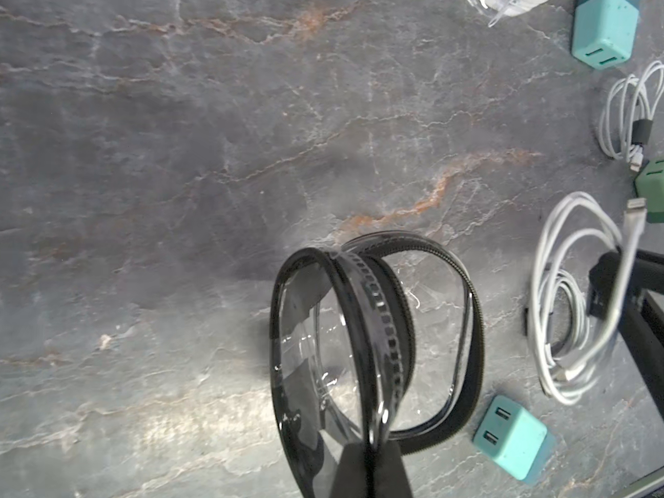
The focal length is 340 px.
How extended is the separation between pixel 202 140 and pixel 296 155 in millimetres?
45

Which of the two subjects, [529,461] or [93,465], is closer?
[93,465]

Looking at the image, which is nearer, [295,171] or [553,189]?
[295,171]

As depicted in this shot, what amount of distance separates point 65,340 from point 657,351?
9.61 inches

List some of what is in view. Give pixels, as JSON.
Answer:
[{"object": "black-rimmed clear case", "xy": [371, 337]}]

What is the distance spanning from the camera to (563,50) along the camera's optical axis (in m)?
0.257

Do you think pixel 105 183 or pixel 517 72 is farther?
pixel 517 72

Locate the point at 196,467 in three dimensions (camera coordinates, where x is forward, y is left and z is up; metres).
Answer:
(0.174, 0.067, -0.102)

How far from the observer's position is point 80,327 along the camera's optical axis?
0.509 ft

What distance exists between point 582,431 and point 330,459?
286 millimetres

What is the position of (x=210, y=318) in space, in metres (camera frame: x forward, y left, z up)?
(0.173, 0.059, -0.032)

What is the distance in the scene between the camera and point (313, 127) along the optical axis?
0.619ft

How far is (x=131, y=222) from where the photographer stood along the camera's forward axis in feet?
0.527

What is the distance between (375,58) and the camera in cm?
20.1

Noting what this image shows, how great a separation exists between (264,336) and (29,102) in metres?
0.131

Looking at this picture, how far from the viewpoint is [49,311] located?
0.151 meters

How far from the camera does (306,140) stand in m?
0.188

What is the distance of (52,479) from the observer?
15.3 centimetres
